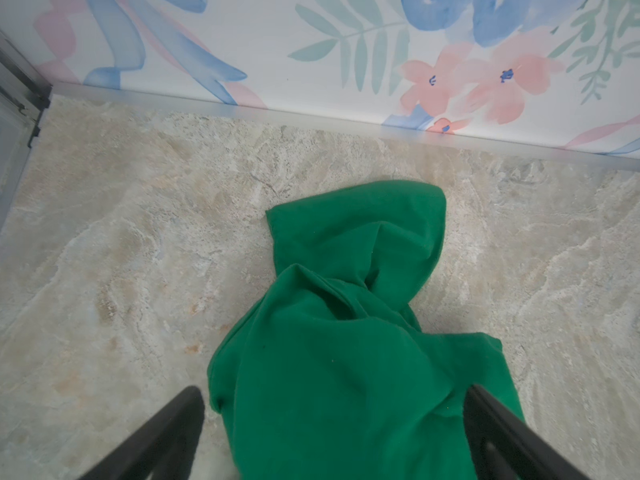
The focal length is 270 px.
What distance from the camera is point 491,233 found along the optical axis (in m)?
0.260

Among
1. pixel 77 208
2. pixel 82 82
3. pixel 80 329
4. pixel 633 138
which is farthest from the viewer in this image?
pixel 633 138

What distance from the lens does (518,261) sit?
254 millimetres

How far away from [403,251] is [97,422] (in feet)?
0.812

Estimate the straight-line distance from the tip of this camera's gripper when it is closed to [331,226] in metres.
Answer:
0.155

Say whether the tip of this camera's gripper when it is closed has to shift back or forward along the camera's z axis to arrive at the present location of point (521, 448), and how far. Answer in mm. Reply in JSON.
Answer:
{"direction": "back", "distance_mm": 30}

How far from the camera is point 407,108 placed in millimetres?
284

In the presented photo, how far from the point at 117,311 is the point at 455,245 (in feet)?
0.947

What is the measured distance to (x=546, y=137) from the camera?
0.311 metres

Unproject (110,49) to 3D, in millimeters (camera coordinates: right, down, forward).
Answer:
(-182, -155, 248)

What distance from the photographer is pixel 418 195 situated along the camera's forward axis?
241 millimetres

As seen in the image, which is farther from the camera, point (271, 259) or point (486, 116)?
point (486, 116)

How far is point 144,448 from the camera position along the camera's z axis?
6.8 centimetres

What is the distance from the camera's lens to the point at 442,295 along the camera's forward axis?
0.237 meters

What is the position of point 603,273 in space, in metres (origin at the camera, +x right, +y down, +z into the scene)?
(0.292, 0.032, 0.260)

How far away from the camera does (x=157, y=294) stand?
0.709ft

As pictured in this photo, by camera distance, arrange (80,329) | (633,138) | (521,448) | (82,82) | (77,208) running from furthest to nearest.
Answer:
(633,138)
(82,82)
(77,208)
(80,329)
(521,448)

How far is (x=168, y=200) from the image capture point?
9.37 inches

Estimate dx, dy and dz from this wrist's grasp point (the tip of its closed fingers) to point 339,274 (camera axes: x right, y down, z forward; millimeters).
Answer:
(12, -27, 117)

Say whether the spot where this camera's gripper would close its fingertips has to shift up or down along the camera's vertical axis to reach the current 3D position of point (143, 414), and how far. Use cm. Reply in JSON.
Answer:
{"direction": "down", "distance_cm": 6.1}

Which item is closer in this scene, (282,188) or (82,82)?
(282,188)

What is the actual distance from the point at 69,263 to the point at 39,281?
0.021 metres

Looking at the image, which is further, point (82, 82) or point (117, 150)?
point (82, 82)

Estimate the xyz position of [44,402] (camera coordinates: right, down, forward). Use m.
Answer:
(-0.185, 0.103, 0.190)

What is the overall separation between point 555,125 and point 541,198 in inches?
3.44

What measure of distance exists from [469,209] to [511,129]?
4.71 inches

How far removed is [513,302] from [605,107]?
8.79 inches
